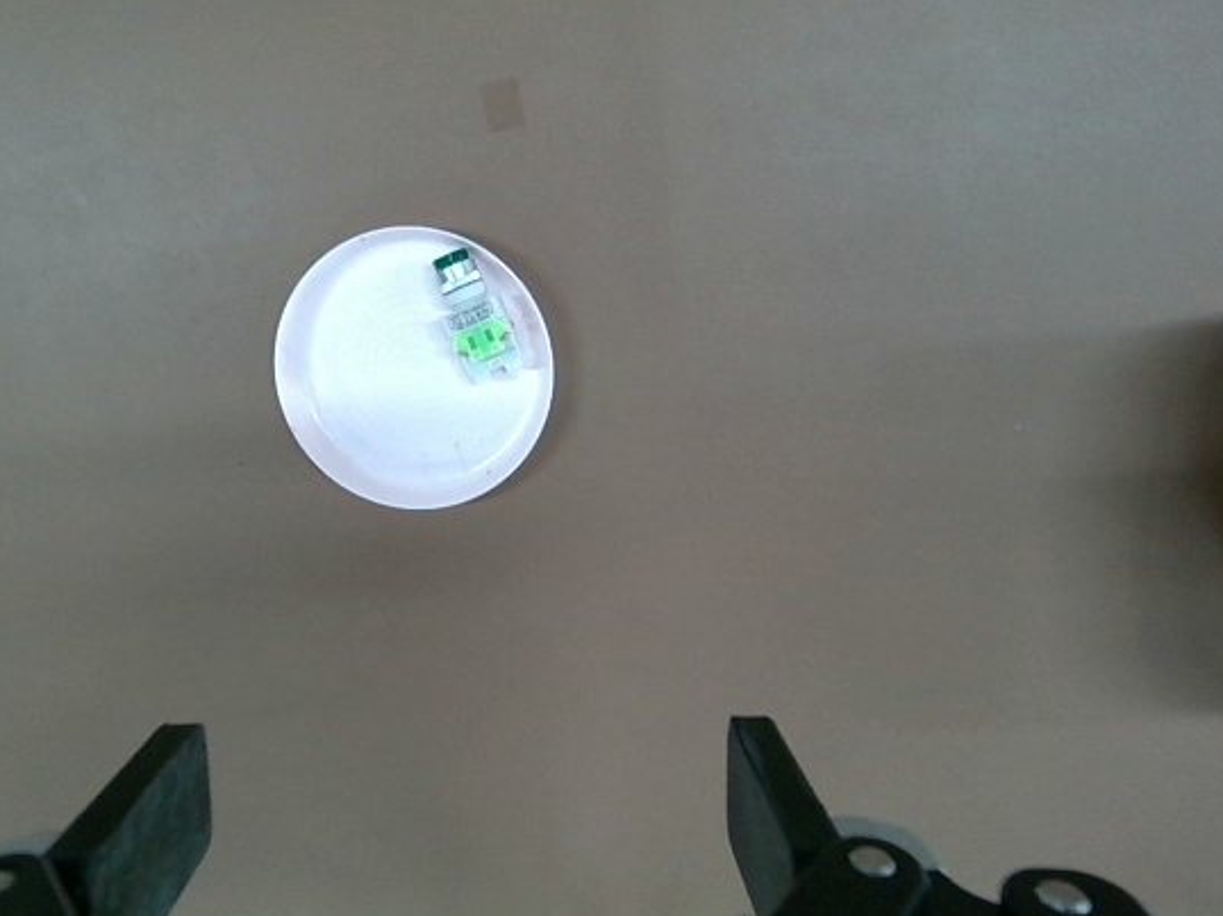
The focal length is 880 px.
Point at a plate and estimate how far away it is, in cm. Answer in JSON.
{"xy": [383, 407], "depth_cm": 59.1}
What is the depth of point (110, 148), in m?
0.586
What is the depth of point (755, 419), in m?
0.566
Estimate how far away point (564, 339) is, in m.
0.572
